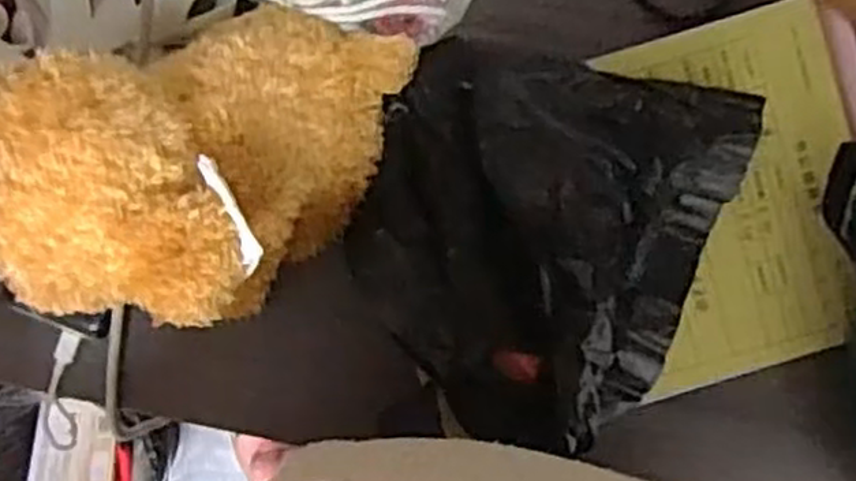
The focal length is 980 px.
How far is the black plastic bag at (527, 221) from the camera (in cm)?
52.5
